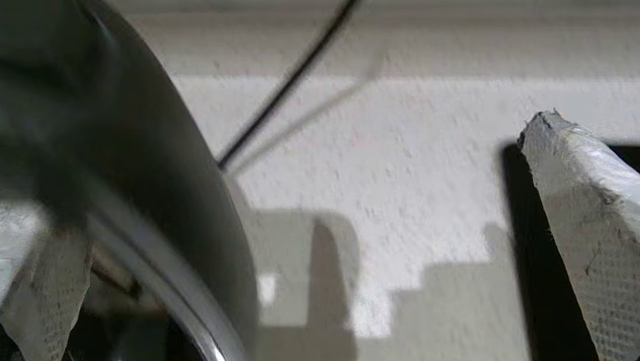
The spot at (319, 170) lies at roughly 13.2 inches from the camera.
The spot at (421, 63) lies at roughly 14.4 inches from the camera.
The spot at (370, 7) lies at roughly 13.7 inches from the camera.
